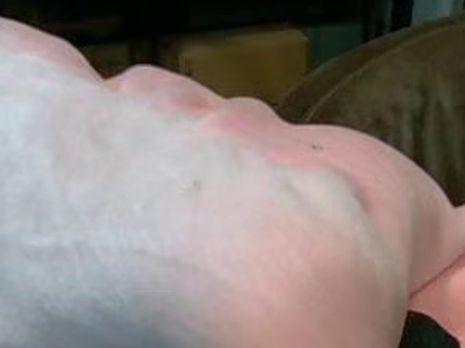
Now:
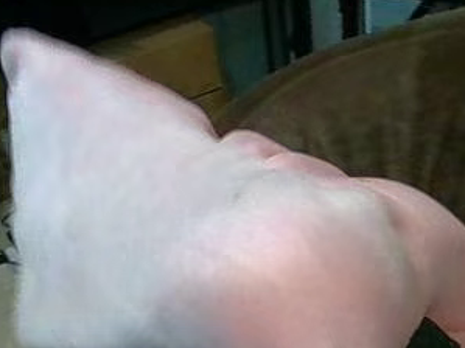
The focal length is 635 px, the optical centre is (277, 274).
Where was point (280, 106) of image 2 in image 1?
[403, 59]
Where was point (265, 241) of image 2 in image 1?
moved
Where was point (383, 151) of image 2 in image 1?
out of view
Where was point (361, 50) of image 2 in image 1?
out of view
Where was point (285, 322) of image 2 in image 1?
moved
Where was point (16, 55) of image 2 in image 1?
moved
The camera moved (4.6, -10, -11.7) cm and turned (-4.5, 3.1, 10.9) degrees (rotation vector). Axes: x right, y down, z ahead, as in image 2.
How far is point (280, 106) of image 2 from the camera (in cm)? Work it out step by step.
Match in image 1: (403, 59)
Lens distortion: small
With the camera's turn undone = (403, 59) rotated by (4.5, -3.1, -10.9) degrees = (323, -14)
Disparity in y = -14 - 106 = -120 px
Pixels from centre = -14 - 274 = -288 px
Depth = (focal length × move down - pixels from centre × move ahead) / disparity = (635 × (-10) - (-288) × (-11.7)) / (-120) = (-6350 - 3369.6) / (-120) = -9719.6 / (-120) = 81.0 cm
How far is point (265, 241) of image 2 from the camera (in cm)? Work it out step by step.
Match in image 1: it moved, so can't triangulate
Estimated depth ≈ 6.6 cm
